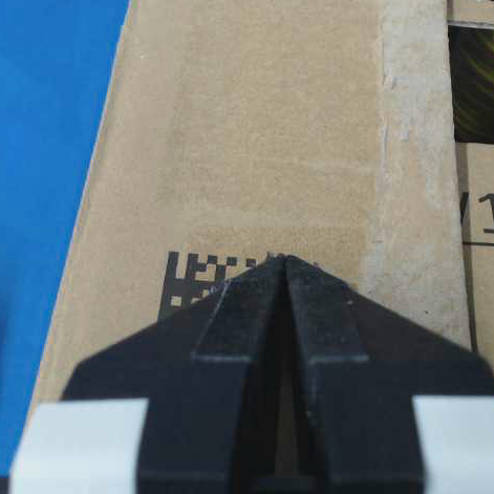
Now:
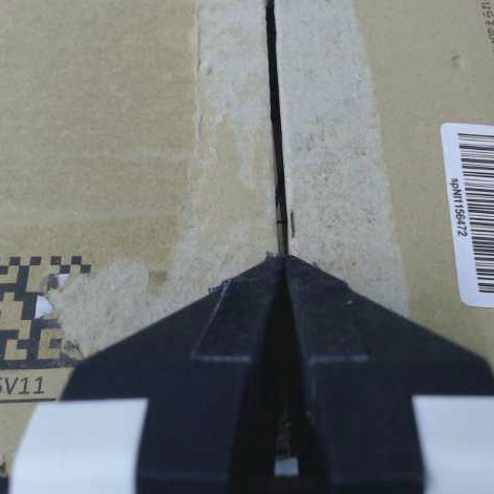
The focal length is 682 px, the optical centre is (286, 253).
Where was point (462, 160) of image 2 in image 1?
out of view
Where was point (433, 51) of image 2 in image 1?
out of view
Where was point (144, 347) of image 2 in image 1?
on the gripper
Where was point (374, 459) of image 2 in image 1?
on the gripper
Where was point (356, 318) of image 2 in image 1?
on the gripper
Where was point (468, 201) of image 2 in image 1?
out of view
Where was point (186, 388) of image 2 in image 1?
on the gripper
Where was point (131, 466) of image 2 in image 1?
on the gripper
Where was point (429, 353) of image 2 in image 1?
on the gripper
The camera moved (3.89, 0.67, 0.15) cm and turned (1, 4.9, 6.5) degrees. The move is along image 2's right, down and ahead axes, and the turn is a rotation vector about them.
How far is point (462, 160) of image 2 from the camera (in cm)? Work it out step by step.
In image 1: out of view, so can't triangulate
Depth: about 19.5 cm
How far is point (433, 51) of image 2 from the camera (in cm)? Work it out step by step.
In image 1: out of view, so can't triangulate
Depth: about 21.6 cm
